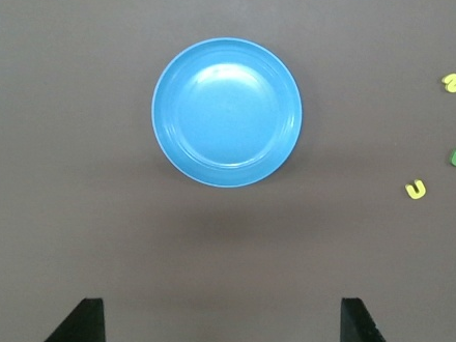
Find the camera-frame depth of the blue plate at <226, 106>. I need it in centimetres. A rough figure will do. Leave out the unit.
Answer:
55
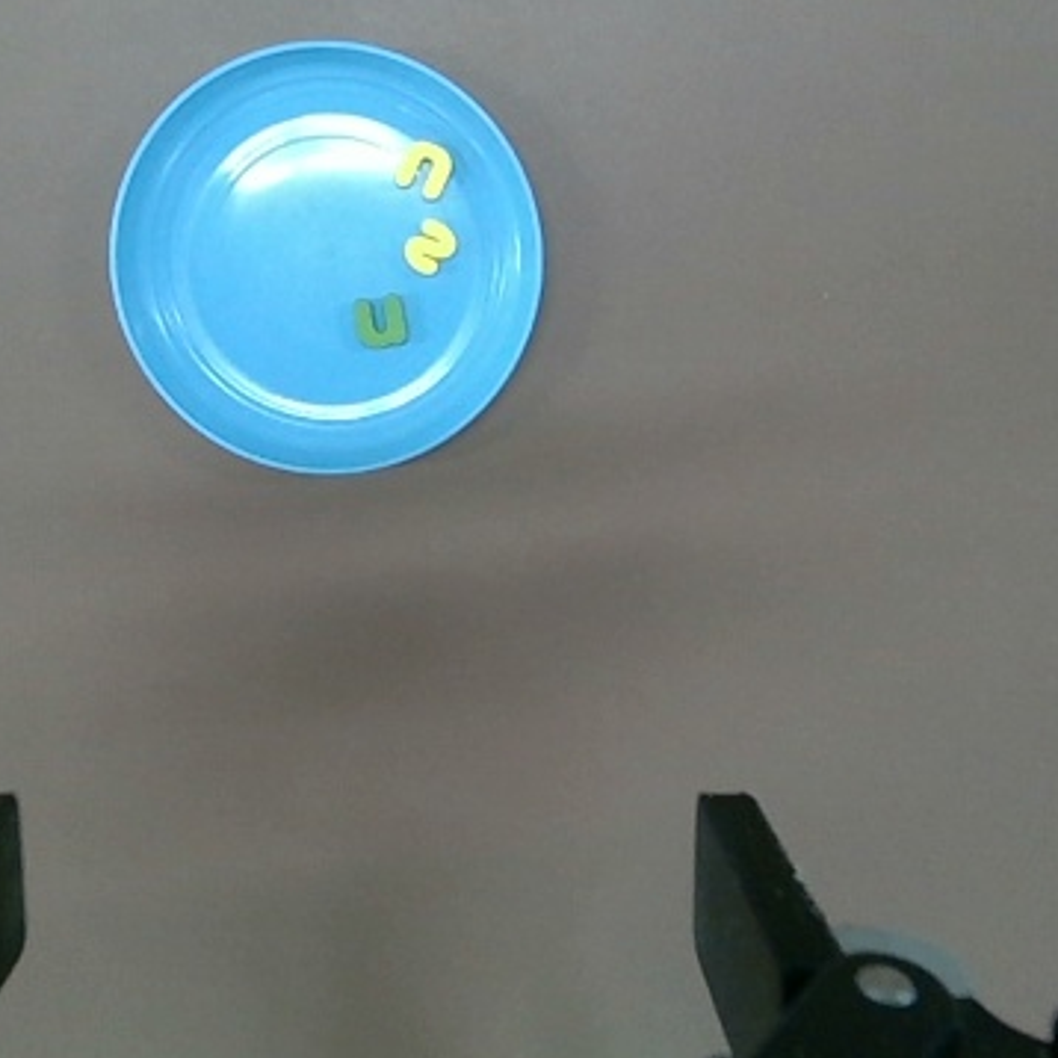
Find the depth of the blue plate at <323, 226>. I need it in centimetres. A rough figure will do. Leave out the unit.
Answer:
54
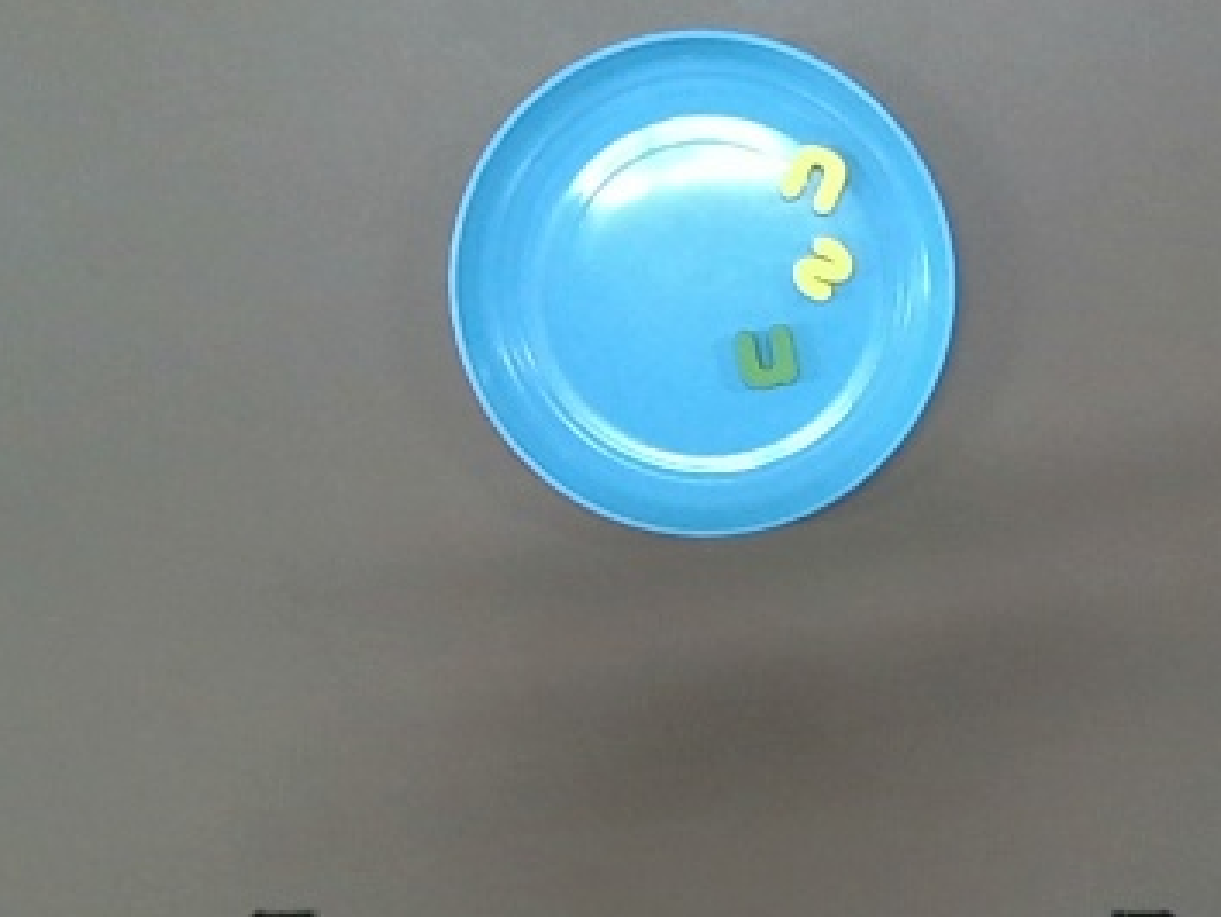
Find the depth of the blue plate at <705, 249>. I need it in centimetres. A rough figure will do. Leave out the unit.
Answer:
54
